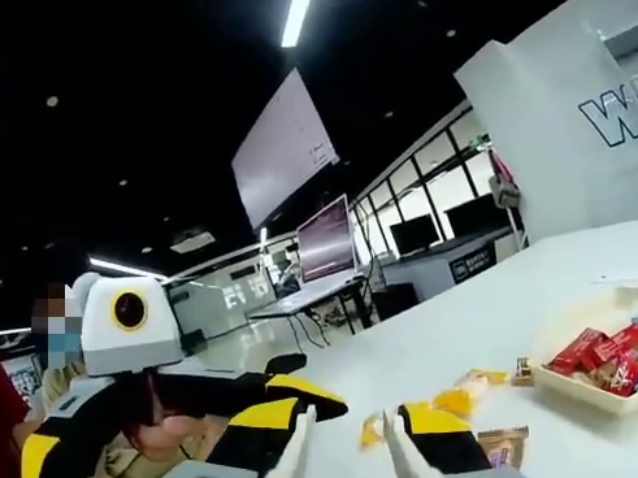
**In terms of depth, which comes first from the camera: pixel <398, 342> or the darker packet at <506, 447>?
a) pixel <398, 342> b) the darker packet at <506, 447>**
b) the darker packet at <506, 447>

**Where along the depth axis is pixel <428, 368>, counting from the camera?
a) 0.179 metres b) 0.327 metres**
b) 0.327 metres

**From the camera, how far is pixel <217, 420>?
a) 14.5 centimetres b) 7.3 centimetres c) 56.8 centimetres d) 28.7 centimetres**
a) 14.5 centimetres

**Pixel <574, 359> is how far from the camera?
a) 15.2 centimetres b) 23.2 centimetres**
a) 15.2 centimetres

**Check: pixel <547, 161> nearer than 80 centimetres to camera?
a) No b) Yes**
a) No

